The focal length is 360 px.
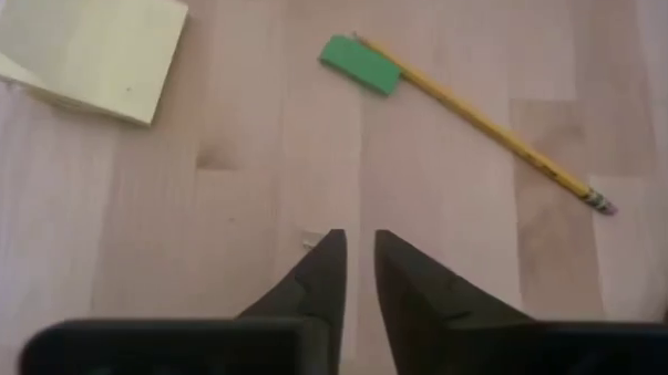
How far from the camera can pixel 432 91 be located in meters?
0.216

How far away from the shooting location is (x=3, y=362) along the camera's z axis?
0.173m

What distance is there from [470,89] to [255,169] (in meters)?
0.139

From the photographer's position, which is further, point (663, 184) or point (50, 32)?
point (663, 184)

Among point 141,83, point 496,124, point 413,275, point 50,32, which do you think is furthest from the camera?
point 496,124

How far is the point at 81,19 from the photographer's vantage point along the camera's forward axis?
6.87 inches

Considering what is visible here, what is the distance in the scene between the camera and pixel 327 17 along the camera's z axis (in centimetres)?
22.3

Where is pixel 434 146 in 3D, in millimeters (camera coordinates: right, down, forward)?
(59, -24, 211)

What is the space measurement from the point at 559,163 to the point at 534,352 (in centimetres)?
21.6

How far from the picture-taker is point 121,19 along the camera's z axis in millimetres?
190

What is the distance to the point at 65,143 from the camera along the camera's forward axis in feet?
0.643

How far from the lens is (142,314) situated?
0.182m

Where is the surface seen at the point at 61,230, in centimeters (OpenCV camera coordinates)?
(-14.5, 2.3, 18.7)

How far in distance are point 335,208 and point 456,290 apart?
13.5cm

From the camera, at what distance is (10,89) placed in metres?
0.200

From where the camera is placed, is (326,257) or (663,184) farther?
(663,184)

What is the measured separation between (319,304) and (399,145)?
16.0 cm

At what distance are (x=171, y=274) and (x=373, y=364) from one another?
0.379ft

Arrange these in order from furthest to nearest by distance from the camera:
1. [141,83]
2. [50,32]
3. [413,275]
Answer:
[141,83]
[50,32]
[413,275]

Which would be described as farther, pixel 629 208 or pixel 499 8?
pixel 499 8

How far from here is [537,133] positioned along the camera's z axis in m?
0.218

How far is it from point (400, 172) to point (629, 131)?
0.148m

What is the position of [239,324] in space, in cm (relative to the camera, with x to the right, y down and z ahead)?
(-0.9, 1.4, 3.6)
